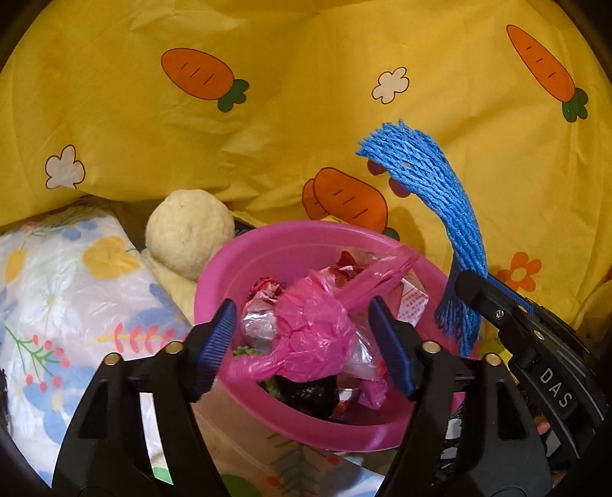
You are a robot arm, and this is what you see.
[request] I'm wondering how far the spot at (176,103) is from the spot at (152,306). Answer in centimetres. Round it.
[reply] approximately 31 centimetres
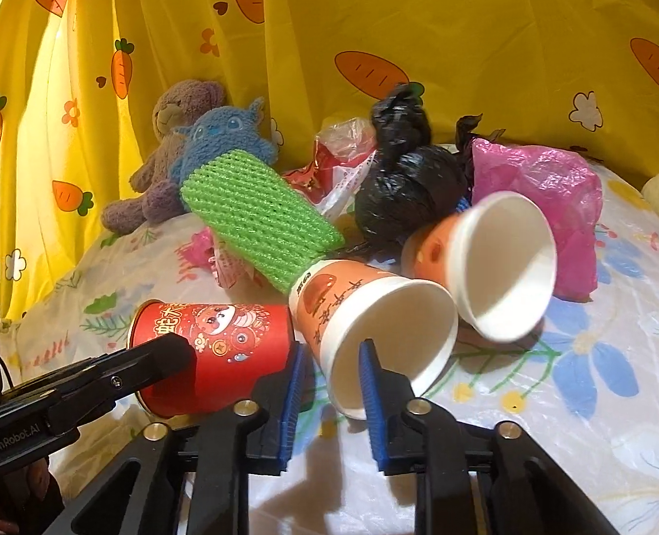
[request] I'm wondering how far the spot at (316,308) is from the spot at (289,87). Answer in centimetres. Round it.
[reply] approximately 42 centimetres
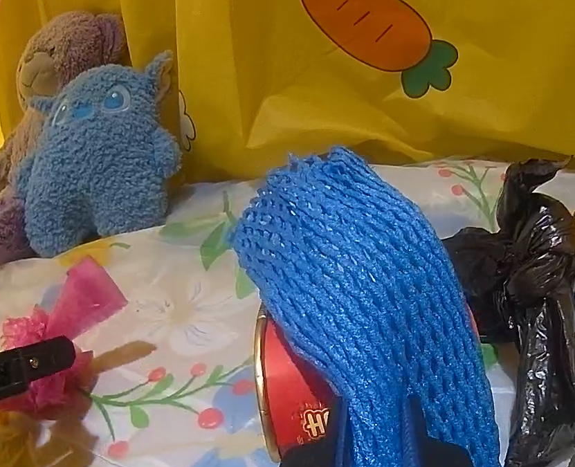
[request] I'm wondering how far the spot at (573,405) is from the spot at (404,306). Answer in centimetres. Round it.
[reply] approximately 8 centimetres
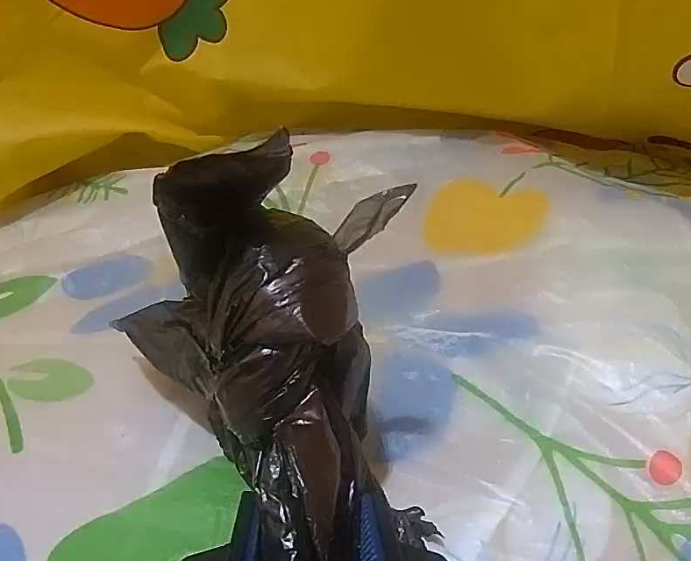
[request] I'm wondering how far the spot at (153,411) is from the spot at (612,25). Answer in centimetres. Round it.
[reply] approximately 26 centimetres
